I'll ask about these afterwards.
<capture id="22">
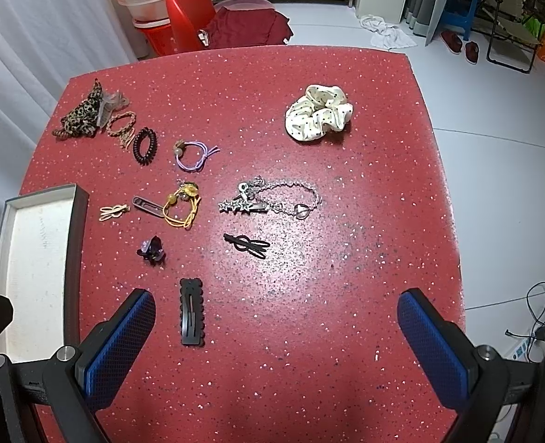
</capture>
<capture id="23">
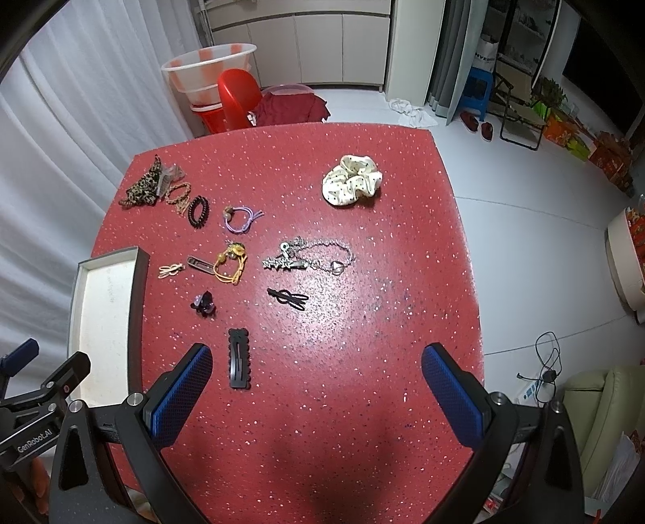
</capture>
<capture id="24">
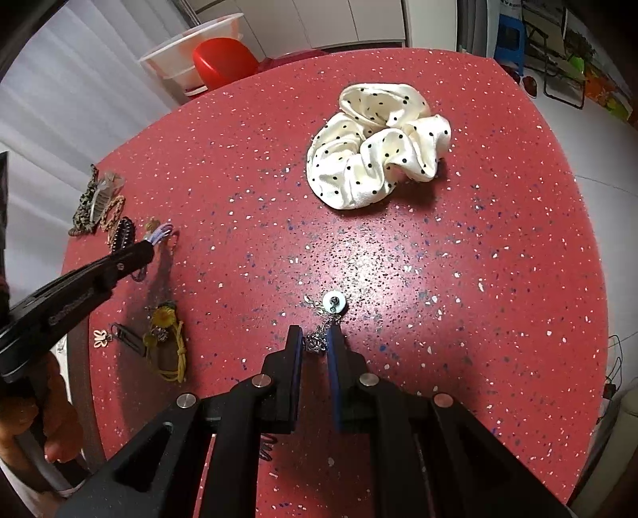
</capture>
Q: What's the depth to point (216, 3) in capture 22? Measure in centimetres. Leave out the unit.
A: 137.2
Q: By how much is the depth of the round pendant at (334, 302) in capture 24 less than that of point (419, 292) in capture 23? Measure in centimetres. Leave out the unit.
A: 18.4
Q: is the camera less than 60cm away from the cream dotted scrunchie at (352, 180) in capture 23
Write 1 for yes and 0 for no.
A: 1
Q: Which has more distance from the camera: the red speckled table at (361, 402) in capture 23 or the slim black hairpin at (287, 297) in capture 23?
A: slim black hairpin
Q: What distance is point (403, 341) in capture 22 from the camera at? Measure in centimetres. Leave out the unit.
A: 29.1
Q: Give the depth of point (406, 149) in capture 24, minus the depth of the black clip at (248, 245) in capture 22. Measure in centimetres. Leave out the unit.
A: -22.9
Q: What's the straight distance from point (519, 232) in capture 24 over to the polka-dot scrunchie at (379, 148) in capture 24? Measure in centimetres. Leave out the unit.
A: 10.7
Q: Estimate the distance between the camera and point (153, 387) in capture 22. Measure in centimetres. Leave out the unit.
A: 28.8
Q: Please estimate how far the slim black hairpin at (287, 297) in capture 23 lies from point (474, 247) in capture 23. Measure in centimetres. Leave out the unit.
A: 99.2
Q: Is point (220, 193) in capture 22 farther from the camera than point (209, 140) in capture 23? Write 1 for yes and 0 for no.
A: 0
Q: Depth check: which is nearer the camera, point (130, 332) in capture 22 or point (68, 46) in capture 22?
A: point (130, 332) in capture 22
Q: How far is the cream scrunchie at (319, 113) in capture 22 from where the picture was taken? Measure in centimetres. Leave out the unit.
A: 36.1
